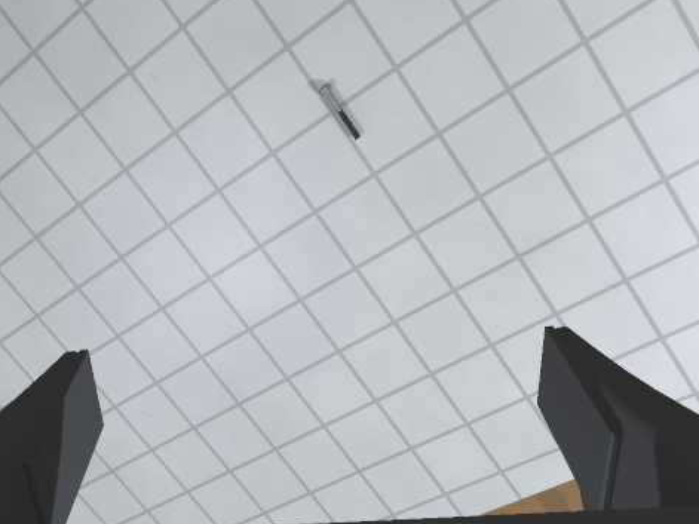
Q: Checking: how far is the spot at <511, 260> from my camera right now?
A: The spot at <511, 260> sits 41.0 centimetres from the camera.
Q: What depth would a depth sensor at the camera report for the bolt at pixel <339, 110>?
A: The range from the camera to the bolt at pixel <339, 110> is 38.6 centimetres.
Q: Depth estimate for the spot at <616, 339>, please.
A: The spot at <616, 339> appears at a camera distance of 41.9 centimetres.
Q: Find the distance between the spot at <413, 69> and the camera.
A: The spot at <413, 69> sits 37.7 centimetres from the camera.
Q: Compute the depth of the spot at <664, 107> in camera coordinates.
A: The spot at <664, 107> lies at roughly 36.6 centimetres from the camera.
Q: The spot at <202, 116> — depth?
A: Seen from the camera, the spot at <202, 116> lies at a depth of 40.4 centimetres.
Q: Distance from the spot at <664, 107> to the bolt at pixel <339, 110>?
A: The spot at <664, 107> lies at a distance from the bolt at pixel <339, 110> of about 16.1 centimetres.
